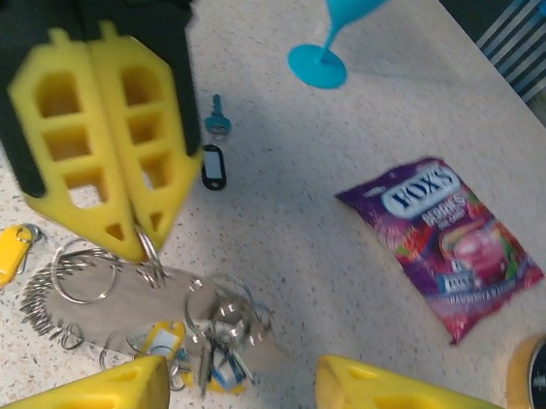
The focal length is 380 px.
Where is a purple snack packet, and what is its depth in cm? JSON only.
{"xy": [456, 253], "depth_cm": 32.8}
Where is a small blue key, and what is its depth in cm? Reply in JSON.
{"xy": [217, 123], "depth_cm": 37.3}
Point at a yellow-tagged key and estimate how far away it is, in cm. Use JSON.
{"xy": [4, 259], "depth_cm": 26.7}
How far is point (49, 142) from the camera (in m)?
0.09
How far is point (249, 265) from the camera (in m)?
0.31
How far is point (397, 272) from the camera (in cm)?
34.2
